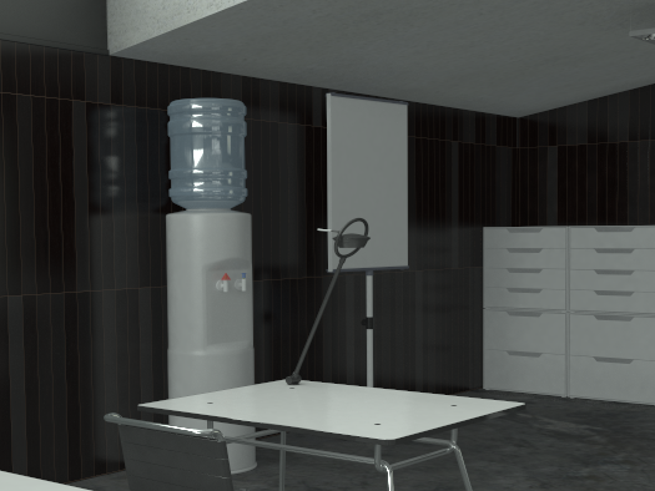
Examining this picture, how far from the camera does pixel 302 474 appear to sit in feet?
17.1

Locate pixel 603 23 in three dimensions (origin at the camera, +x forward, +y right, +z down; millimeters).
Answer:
(5905, 1440, -1162)

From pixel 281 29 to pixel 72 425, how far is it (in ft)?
6.81

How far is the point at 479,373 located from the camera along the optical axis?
7982 mm

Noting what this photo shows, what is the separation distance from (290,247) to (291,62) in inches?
41.6

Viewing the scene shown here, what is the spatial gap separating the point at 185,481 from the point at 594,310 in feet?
17.3

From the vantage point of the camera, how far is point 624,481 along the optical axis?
16.6 feet

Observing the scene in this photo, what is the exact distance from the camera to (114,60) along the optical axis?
17.2ft

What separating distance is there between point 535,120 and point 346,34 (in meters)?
3.24

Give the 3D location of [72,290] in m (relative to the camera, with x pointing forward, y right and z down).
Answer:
(5.02, -1.16, 0.21)

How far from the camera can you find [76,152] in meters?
5.04

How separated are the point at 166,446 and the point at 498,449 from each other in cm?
339

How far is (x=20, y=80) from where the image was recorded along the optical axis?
480cm

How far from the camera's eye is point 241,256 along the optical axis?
5.21m

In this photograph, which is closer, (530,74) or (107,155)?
(107,155)

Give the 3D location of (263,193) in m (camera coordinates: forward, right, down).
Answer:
(6.08, -0.35, -0.28)

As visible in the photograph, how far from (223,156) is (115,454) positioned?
1515 mm

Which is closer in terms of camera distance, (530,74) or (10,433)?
(10,433)

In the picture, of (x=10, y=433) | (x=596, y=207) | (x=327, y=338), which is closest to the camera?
(x=10, y=433)

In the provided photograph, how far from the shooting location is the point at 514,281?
777cm

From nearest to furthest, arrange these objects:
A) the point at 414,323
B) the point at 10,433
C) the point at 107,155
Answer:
the point at 10,433, the point at 107,155, the point at 414,323

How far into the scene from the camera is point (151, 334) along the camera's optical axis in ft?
17.7

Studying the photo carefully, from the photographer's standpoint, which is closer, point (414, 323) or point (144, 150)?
point (144, 150)
